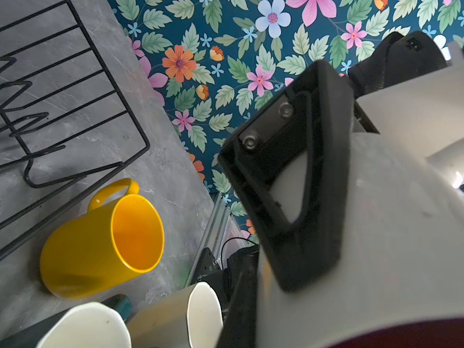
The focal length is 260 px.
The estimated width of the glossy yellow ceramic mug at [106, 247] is 79 mm.
